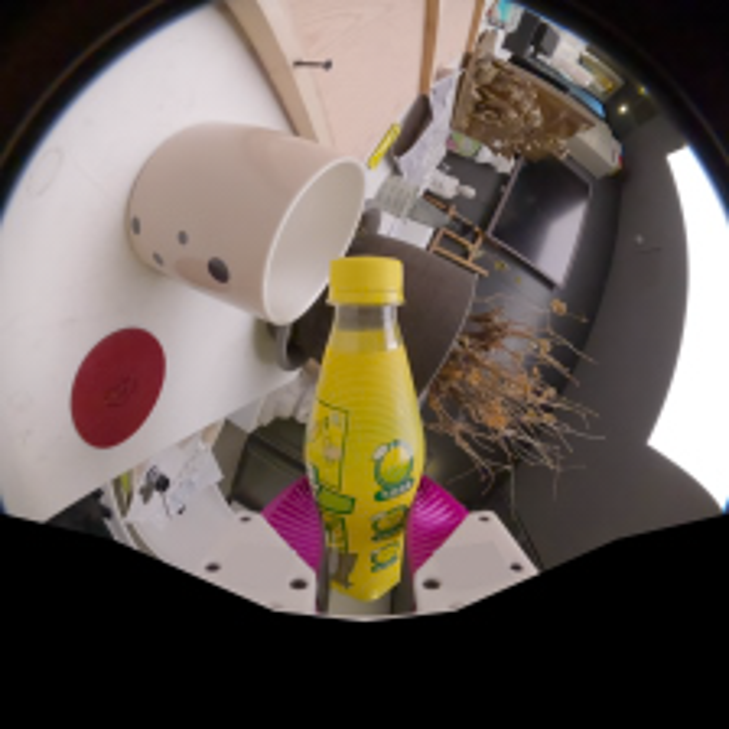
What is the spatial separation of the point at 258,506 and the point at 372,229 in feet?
12.76

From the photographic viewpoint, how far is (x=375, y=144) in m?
0.30

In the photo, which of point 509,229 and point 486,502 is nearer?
point 509,229

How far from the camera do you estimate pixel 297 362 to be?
415 millimetres

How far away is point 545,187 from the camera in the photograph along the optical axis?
2.02m

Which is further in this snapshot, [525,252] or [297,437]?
[297,437]

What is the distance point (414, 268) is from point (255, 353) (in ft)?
0.72

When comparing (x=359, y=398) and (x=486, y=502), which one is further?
(x=486, y=502)

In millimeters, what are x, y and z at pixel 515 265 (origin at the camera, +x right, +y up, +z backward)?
(1397, 912, -2262)

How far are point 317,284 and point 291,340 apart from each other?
273 millimetres

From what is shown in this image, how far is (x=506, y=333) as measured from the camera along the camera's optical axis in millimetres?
369

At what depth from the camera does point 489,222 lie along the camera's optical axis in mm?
2149

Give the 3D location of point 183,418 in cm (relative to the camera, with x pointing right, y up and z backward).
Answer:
(-17.8, -5.3, -23.4)

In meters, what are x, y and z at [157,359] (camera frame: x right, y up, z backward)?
(-0.145, 0.003, -0.160)

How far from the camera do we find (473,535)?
0.08 m

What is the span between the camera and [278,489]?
10.537 feet

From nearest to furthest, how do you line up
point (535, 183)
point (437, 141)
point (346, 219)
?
1. point (346, 219)
2. point (437, 141)
3. point (535, 183)

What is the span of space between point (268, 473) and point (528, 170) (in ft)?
14.88

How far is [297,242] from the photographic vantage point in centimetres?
15.0

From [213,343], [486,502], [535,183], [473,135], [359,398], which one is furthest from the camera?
[486,502]

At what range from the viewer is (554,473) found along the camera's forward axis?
217.8 centimetres

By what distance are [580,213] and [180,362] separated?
3.48 metres

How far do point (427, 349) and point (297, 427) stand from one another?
114.70 inches
